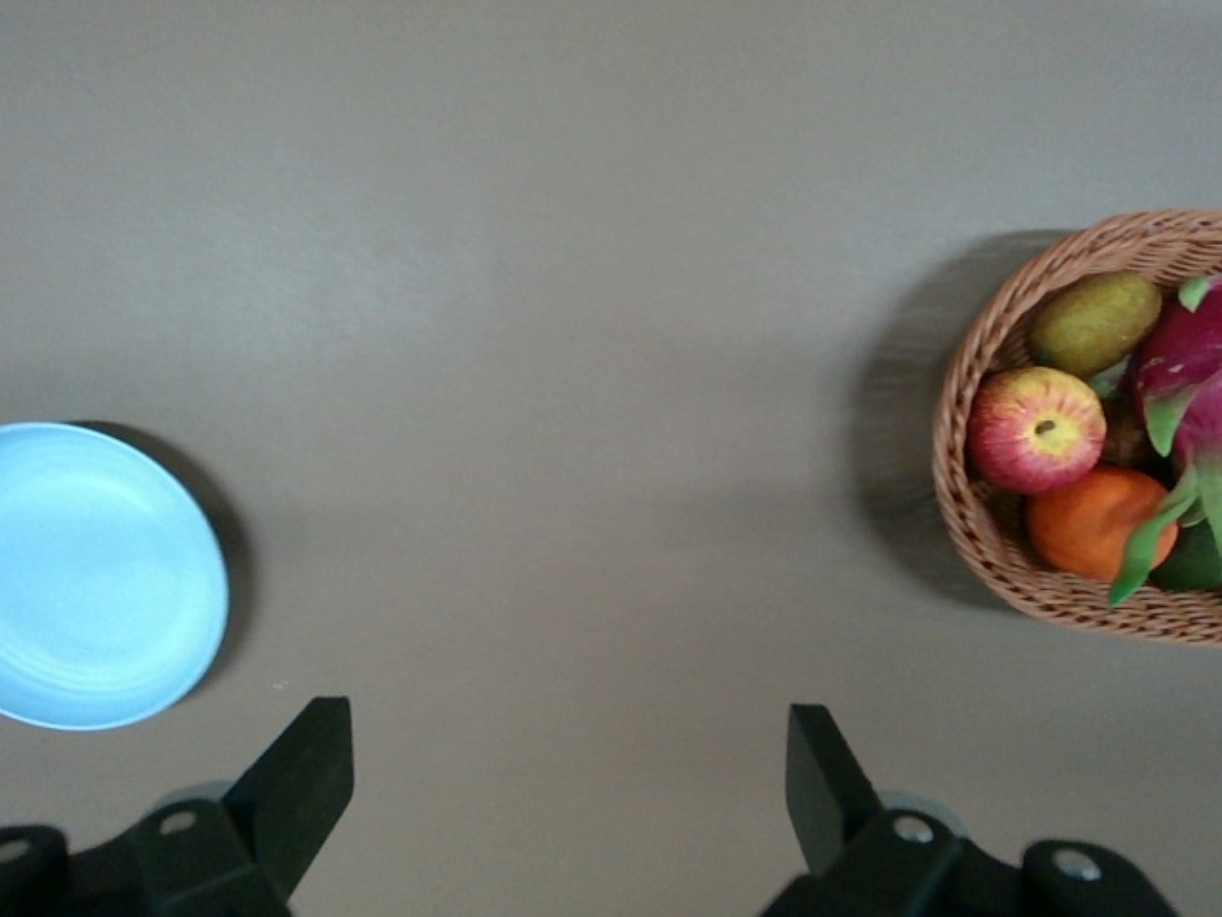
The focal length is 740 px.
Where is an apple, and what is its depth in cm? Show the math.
Location: (1037, 425)
Edges: (1036, 367), (1036, 491)
Span in pixels = 491 - 367 = 124 px
Physical span: about 6.9 cm
Depth = focal length * physical span / span in pixels = 740 * 6.9 / 124 = 41.2 cm
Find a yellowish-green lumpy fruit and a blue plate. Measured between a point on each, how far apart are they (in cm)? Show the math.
Yellowish-green lumpy fruit: pixel (1096, 319), depth: about 40.1 cm
Blue plate: pixel (111, 564), depth: about 47.0 cm
Offset in the image plane: about 60.4 cm
Depth offset = 47.0 - 40.1 = 6.9 cm
Total distance = sqrt(offset in the image plane^2 + depth offset^2) = sqrt(60.4^2 + 6.9^2) = 60.8 cm
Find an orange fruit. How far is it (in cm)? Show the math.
Location: (1083, 520)
Edges: (1054, 566), (1114, 466)
Span in pixels = sqrt((1114 - 1054)^2 + (566 - 466)^2) = 117 px
Physical span: about 6.6 cm
Depth = focal length * physical span / span in pixels = 740 * 6.6 / 117 = 41.7 cm
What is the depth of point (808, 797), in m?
0.13
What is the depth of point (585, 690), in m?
0.50
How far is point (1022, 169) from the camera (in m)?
0.45
